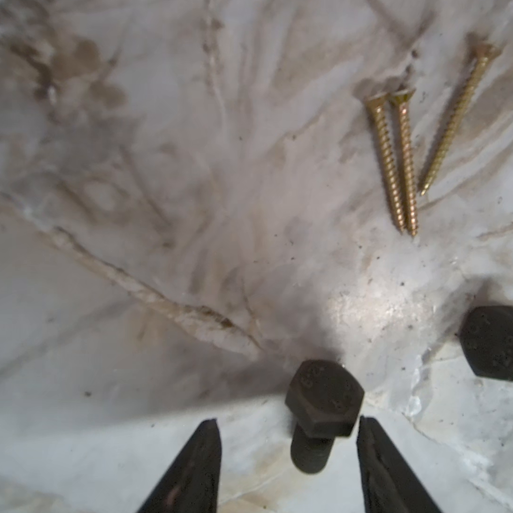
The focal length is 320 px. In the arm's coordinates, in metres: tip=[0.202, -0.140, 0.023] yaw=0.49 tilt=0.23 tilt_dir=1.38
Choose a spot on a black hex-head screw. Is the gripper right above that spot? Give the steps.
Black hex-head screw: at (322, 412)
Where the gripper would land: (280, 396)
Offset right in the picture ≈ 0.010 m
Offset up in the picture ≈ 0.008 m (measured in the arm's xy plane; from this camera angle, the point appears below the landing spot)
Picture right, in the arm's axes = (cos(yaw), sin(yaw)) = (cos(0.49), sin(0.49)) = (0.882, 0.471)
Picture up, in the arm's axes = (-sin(yaw), cos(yaw)) = (-0.471, 0.882)
Move = offset right × picture right + offset up × picture up = 0.010 × (0.882, 0.471) + 0.008 × (-0.471, 0.882) = (0.005, 0.012) m
New position = tip + move = (0.202, -0.140) + (0.005, 0.012) = (0.207, -0.128) m
Length of the move = √(0.005² + 0.012²) = 0.013 m
Lined up (within 0.02 m)? 0.013 < 0.02, so yes
